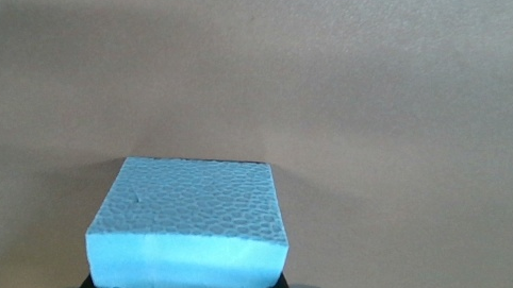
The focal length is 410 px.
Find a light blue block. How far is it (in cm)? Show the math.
Location: (186, 239)
Edge pixels: (89, 262), (283, 262)
Span in the image = 283 − 89 = 194 px
Real span ≈ 5.6 cm
Depth = focal length × real span ÷ span in the image = 410 × 5.6 ÷ 194 = 11.8 cm
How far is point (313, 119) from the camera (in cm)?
17.0
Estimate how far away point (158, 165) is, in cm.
16.3
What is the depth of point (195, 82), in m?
0.165
